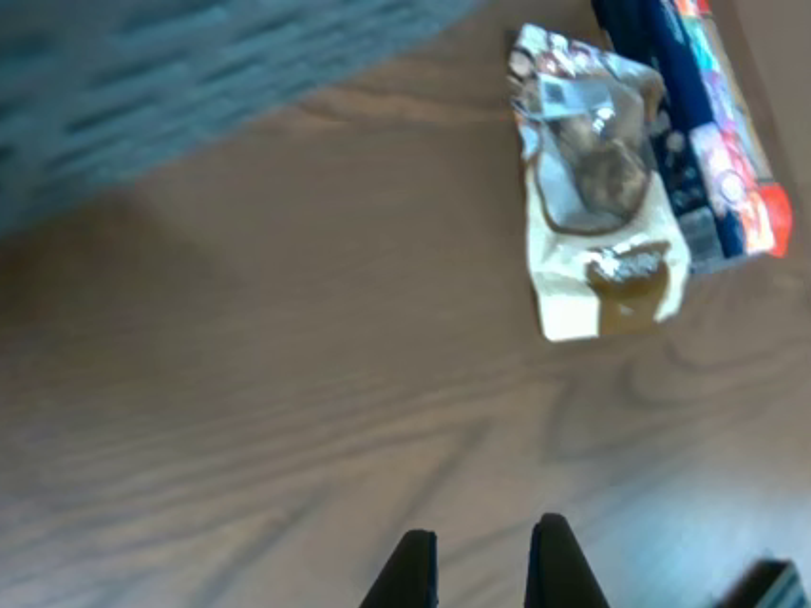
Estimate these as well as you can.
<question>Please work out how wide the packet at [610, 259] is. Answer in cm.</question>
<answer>8.9 centimetres</answer>
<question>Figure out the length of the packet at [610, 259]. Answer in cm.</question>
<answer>21.3 centimetres</answer>
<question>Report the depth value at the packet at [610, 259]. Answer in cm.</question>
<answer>42.5 centimetres</answer>
